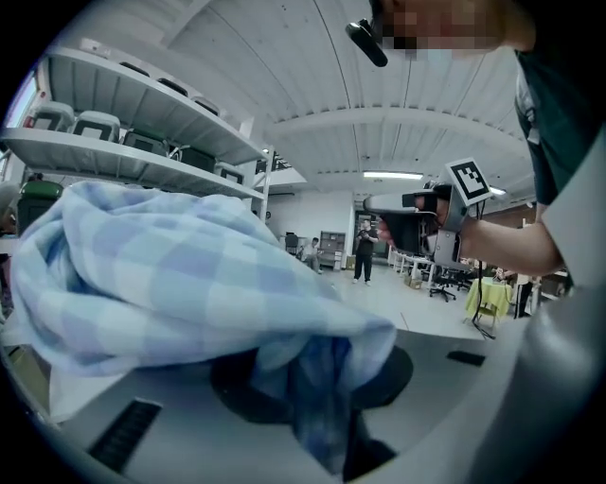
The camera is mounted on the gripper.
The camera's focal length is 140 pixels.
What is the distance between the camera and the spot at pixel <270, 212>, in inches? 209.6 inches
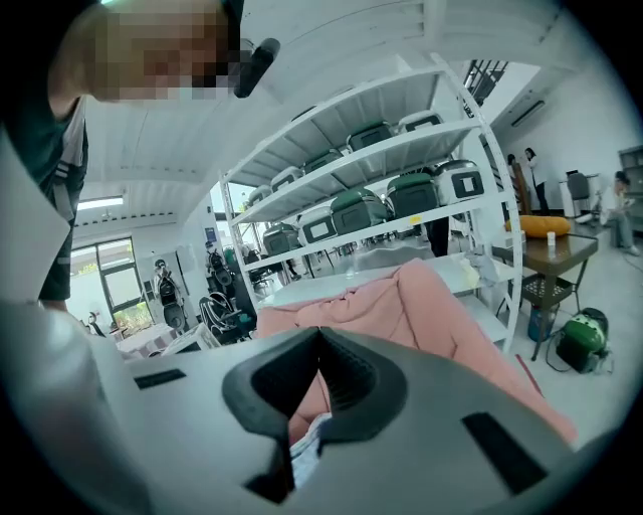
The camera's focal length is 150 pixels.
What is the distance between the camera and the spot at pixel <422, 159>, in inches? 37.7 inches
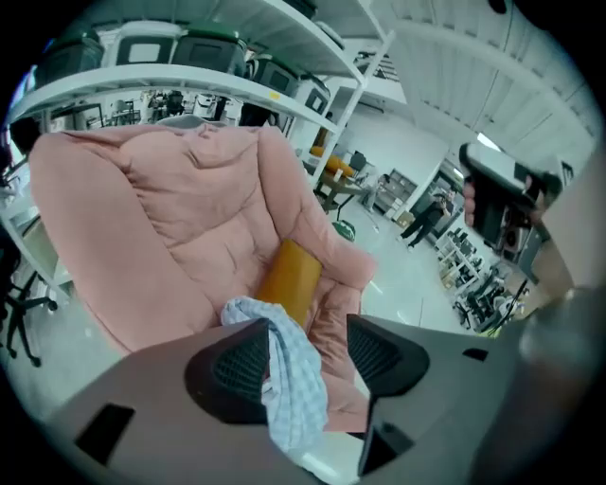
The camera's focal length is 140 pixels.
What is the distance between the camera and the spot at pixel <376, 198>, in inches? 158.5 inches
